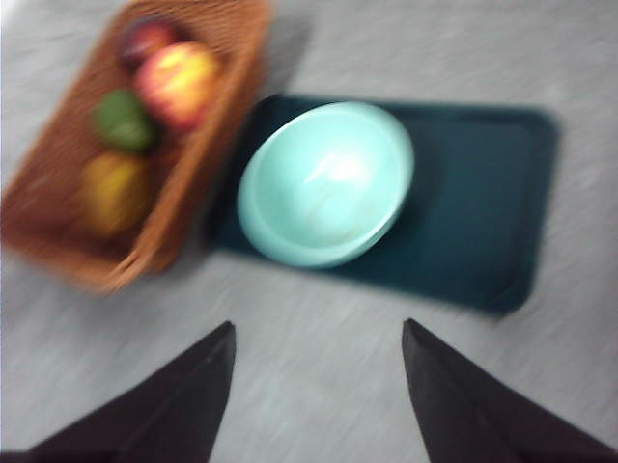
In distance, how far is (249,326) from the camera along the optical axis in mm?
349

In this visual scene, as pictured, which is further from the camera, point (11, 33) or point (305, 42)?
point (11, 33)

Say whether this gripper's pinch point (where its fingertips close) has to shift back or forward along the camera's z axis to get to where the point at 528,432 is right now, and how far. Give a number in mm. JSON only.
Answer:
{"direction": "back", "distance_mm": 53}

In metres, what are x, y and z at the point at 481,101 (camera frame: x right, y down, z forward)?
(0.136, -0.106, 0.360)

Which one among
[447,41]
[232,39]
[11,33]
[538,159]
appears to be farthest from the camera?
[11,33]

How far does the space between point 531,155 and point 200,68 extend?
0.933ft

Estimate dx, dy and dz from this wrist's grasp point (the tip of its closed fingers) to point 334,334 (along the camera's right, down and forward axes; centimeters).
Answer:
(1.2, 4.8, 20.2)

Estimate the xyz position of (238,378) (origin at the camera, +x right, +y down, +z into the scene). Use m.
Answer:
(-0.060, 0.114, 0.335)

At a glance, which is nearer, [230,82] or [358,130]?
[358,130]

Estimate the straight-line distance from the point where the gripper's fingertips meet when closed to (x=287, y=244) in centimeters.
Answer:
19.2

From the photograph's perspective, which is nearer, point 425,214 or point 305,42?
point 425,214

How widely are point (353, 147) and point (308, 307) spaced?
0.132 meters

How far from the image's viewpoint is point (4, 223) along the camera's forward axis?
0.406m

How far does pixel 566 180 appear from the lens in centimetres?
31.5

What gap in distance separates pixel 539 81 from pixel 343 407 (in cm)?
29.5

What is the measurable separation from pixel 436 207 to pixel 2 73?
0.650 metres

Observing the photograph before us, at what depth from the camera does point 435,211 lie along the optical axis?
33.4 cm

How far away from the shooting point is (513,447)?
0.066 m

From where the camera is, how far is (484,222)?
31.9cm

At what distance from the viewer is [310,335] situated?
330 millimetres

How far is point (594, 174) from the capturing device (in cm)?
31.0

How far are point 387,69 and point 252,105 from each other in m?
0.135

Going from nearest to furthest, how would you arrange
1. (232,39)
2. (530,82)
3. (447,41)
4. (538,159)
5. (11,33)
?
(538,159) → (530,82) → (447,41) → (232,39) → (11,33)

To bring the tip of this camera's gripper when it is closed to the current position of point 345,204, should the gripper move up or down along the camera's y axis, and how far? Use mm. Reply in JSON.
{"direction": "up", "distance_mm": 51}

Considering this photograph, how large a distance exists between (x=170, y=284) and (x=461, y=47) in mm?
333

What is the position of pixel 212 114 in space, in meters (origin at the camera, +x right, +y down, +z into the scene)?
(-0.087, -0.097, 0.365)

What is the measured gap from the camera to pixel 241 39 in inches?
16.92
